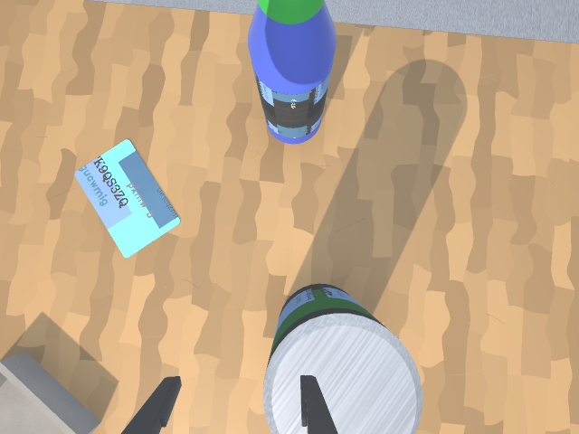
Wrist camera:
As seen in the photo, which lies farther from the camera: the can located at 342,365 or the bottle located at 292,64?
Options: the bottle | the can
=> the bottle
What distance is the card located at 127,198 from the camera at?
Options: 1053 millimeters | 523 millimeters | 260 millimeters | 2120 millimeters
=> 260 millimeters
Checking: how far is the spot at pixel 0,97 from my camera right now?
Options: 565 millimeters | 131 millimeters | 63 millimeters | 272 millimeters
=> 272 millimeters
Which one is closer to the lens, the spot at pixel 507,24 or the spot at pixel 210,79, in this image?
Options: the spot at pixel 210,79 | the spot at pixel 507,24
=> the spot at pixel 210,79
